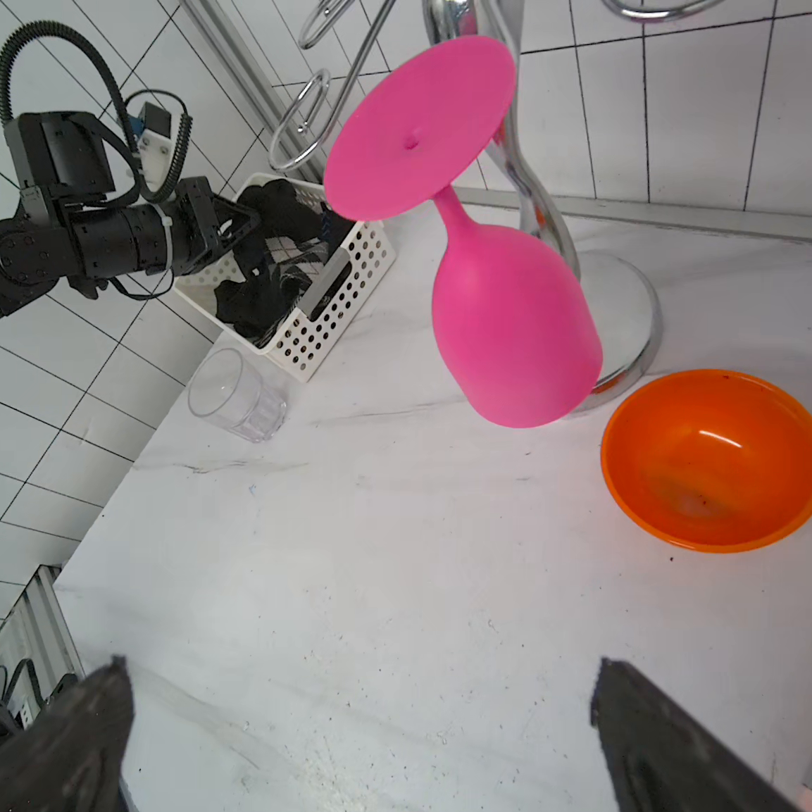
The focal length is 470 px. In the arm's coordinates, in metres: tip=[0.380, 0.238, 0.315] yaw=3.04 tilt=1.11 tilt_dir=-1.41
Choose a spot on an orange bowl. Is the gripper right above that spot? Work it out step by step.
Orange bowl: pixel (714, 460)
Spot straight below the gripper: (566, 738)
Gap right in the picture ≈ 0.132 m
Gap up in the picture ≈ 0.147 m
Picture right, in the arm's axes = (cos(yaw), sin(yaw)) = (cos(3.04), sin(3.04)) = (-0.995, 0.101)
Picture up, in the arm's axes = (-sin(yaw), cos(yaw)) = (-0.101, -0.995)
Move = gap right * picture right + gap up * picture up = 0.132 * (-0.995, 0.101) + 0.147 * (-0.101, -0.995) = (-0.146, -0.133) m
Goal = tip + move = (0.380, 0.238) + (-0.146, -0.133) = (0.234, 0.105) m
Length of the move = sqrt((-0.146)^2 + (-0.133)^2) = 0.197 m
Lined up (within 0.02 m)? 0.197 >= 0.02, so no
